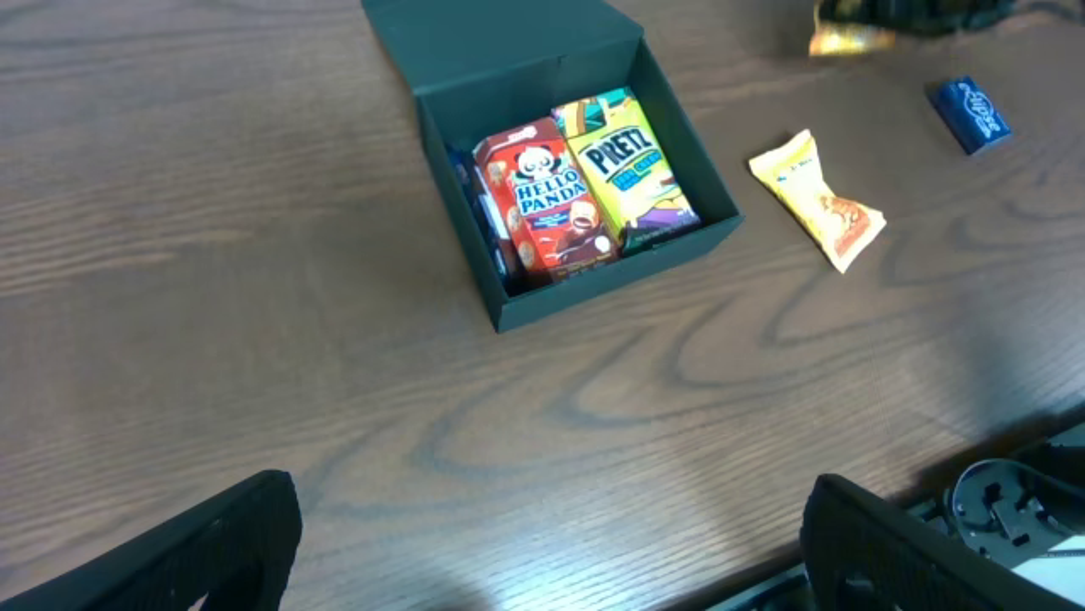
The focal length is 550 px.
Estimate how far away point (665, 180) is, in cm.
46.4
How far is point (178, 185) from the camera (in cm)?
45.4
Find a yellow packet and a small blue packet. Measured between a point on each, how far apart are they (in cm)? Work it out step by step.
Yellow packet: pixel (841, 223), depth ~ 49.6 cm
Small blue packet: pixel (970, 116), depth ~ 54.8 cm
Difference across the image ~ 19.7 cm
Depth difference = 54.8 - 49.6 = 5.2 cm
Total distance = sqrt(difference across the image**2 + depth difference**2) = sqrt(19.7**2 + 5.2**2) = 20.4 cm
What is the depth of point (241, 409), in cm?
41.0
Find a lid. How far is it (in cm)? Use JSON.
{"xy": [453, 41], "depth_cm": 45.1}
